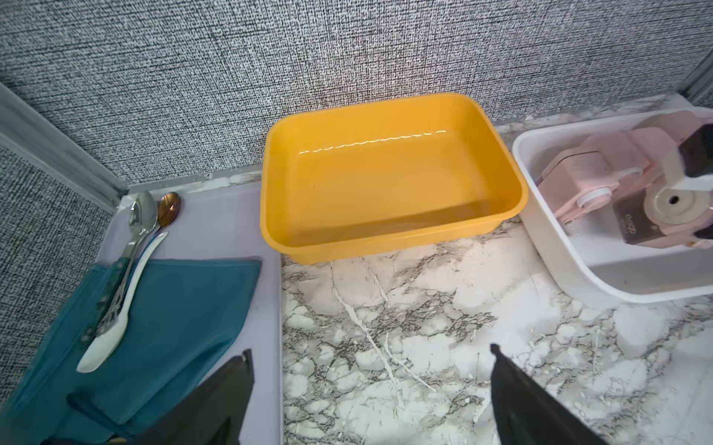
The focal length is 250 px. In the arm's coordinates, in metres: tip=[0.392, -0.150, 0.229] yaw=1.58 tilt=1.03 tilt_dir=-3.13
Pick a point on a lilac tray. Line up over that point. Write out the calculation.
Lilac tray: at (216, 231)
Where the gripper would land: (368, 384)
Offset right in the image ≈ -0.232 m
Offset up in the image ≈ 0.191 m
Image right, in the arm's axes = (cos(yaw), sin(yaw)) = (cos(1.58), sin(1.58)) = (-0.009, 1.000)
Image up, in the arm's axes = (-sin(yaw), cos(yaw)) = (-1.000, -0.009)
Move = offset right · image right + offset up · image up = -0.232 · (-0.009, 1.000) + 0.191 · (-1.000, -0.009) = (-0.189, -0.234) m
New position = tip + move = (0.392, -0.150) + (-0.189, -0.234) = (0.203, -0.384) m
Length of the move = √((-0.189)² + (-0.234)²) = 0.301 m
Lined up to begin with (within 0.02 m)? 0.301 ≥ 0.02, so no
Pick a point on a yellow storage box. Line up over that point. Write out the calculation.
Yellow storage box: at (385, 243)
Where the gripper would land: (368, 384)
Offset right in the image ≈ 0.022 m
Offset up in the image ≈ 0.135 m
Image right, in the arm's axes = (cos(yaw), sin(yaw)) = (cos(1.58), sin(1.58)) = (-0.009, 1.000)
Image up, in the arm's axes = (-sin(yaw), cos(yaw)) = (-1.000, -0.009)
Move = offset right · image right + offset up · image up = 0.022 · (-0.009, 1.000) + 0.135 · (-1.000, -0.009) = (-0.135, 0.021) m
New position = tip + move = (0.392, -0.150) + (-0.135, 0.021) = (0.257, -0.129) m
Length of the move = √((-0.135)² + 0.021²) = 0.137 m
Lined up to begin with (within 0.02 m)? 0.137 ≥ 0.02, so no
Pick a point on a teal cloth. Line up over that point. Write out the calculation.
Teal cloth: at (185, 309)
Where the gripper would land: (368, 384)
Offset right in the image ≈ -0.236 m
Offset up in the image ≈ 0.080 m
Image right, in the arm's axes = (cos(yaw), sin(yaw)) = (cos(1.58), sin(1.58)) = (-0.009, 1.000)
Image up, in the arm's axes = (-sin(yaw), cos(yaw)) = (-1.000, -0.009)
Move = offset right · image right + offset up · image up = -0.236 · (-0.009, 1.000) + 0.080 · (-1.000, -0.009) = (-0.078, -0.237) m
New position = tip + move = (0.392, -0.150) + (-0.078, -0.237) = (0.314, -0.387) m
Length of the move = √((-0.078)² + (-0.237)²) = 0.250 m
Lined up to begin with (within 0.02 m)? 0.250 ≥ 0.02, so no
